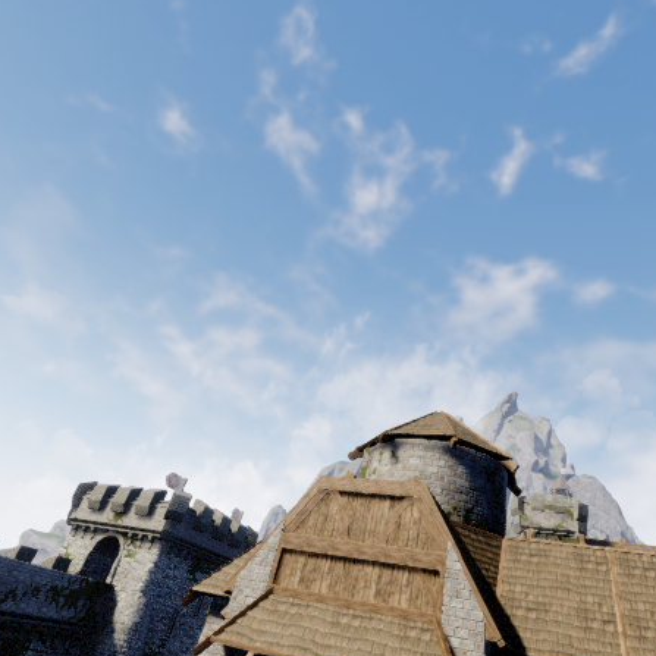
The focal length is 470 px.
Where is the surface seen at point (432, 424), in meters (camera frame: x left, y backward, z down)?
(-4.01, -17.14, 3.96)

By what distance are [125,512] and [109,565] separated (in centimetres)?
658

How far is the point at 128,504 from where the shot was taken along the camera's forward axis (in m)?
37.8

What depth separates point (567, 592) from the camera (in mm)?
11815

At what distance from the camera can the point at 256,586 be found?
1183cm

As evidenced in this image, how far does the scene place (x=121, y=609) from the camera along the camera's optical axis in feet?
107

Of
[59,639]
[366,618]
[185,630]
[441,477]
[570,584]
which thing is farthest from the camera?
[185,630]

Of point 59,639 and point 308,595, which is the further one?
point 59,639

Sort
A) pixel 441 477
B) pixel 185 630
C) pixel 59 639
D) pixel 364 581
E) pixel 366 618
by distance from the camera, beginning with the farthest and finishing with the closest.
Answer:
1. pixel 185 630
2. pixel 59 639
3. pixel 441 477
4. pixel 364 581
5. pixel 366 618

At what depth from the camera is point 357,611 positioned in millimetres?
10456

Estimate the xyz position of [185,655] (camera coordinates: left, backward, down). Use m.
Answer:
(10.70, -35.94, 25.81)

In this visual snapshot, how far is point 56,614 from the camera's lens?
100 ft

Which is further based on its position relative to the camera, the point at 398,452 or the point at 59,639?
the point at 59,639

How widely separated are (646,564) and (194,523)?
107 feet

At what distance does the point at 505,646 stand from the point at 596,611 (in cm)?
389

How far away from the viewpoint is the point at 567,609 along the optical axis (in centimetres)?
1134

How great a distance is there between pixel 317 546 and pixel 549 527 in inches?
1832

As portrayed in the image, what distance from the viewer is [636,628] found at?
10.4 metres

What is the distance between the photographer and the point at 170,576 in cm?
3531

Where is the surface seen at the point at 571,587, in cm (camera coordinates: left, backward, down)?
(-672, -1190, 734)

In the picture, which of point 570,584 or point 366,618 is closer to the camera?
point 366,618

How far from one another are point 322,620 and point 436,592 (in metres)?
2.71

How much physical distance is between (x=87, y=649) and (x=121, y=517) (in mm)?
8609
